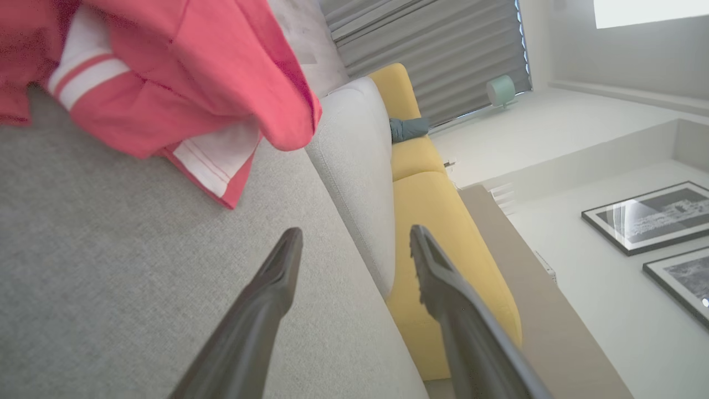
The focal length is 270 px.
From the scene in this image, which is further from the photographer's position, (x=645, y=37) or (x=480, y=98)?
(x=480, y=98)

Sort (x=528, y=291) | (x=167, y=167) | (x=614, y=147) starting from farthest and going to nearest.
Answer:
(x=614, y=147)
(x=528, y=291)
(x=167, y=167)

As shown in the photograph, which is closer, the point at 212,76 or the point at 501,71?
the point at 212,76

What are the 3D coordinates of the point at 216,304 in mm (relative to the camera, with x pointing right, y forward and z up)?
(-97, 187, -65)

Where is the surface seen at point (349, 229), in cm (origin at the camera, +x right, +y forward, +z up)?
(-1.2, 69.8, -4.7)

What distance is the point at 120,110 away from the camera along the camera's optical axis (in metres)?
0.127

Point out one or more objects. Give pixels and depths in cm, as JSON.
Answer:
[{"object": "garment", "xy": [183, 77], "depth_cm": 13.5}]

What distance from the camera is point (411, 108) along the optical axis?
8.697 ft

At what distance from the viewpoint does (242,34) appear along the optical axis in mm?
151

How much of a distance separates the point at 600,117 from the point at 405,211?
6.362 ft

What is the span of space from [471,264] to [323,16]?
3.339 metres

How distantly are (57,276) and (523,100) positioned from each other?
12.718 feet

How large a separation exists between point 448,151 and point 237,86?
2.775 meters

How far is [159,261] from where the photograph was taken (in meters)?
0.161

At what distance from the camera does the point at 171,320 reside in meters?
0.158

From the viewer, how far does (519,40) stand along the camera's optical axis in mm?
3069

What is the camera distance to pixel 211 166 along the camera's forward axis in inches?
7.66

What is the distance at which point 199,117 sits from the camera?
0.156 m
